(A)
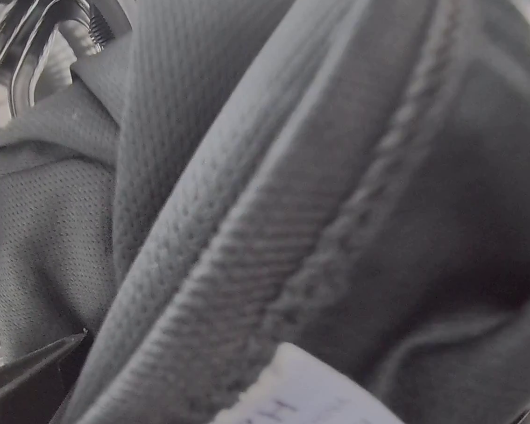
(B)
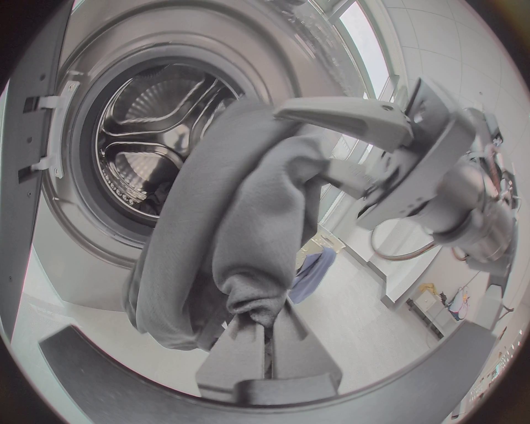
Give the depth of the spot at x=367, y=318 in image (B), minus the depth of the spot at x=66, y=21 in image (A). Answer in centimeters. 53.1cm
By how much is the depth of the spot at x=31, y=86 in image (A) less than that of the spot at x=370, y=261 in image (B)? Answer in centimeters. 176.5cm
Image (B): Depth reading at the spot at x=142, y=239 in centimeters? Approx. 20.2cm
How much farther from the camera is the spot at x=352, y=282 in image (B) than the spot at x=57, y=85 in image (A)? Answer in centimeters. 94.0cm
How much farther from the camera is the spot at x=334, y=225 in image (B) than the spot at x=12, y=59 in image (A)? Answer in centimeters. 172.1cm
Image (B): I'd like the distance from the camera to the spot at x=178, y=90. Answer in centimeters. Approx. 29.8cm
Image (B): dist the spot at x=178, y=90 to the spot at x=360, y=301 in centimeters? Approx. 175.9cm
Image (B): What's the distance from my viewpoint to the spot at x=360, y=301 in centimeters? Approx. 100.3cm
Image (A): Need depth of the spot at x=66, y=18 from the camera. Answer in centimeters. Approx. 26.5cm
